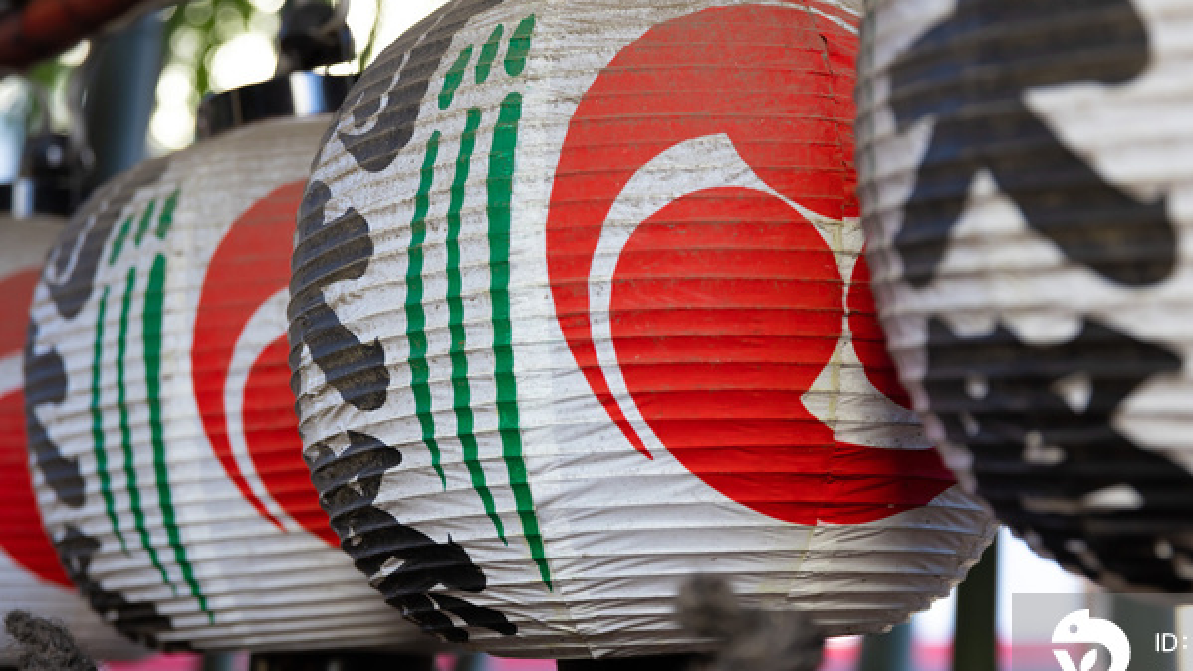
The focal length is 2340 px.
The camera sees the black metal cap on lantern at pixel (271,100) at a depth of 119 centimetres.
The camera sees the paper lantern at pixel (190,401) at a depth of 109 centimetres.
The camera sees the white paper lantern at pixel (614,317) at a depth of 83 centimetres.
The camera sees pixel (837,42) at a depth of 89 centimetres.
The camera sees pixel (1010,158) at a depth of 69 centimetres.
